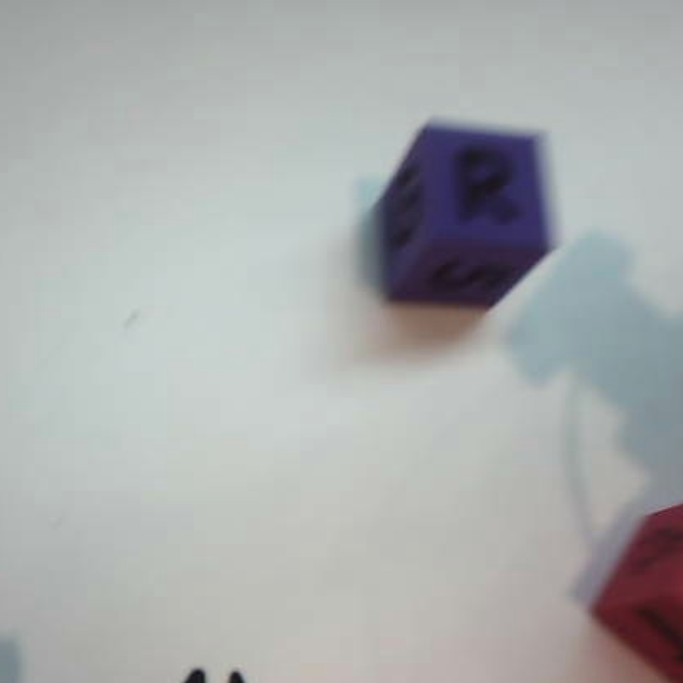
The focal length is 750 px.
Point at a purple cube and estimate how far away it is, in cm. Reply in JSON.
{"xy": [463, 214], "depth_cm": 27.8}
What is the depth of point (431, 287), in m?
0.308
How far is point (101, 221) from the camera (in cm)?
30.1
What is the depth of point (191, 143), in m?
0.320
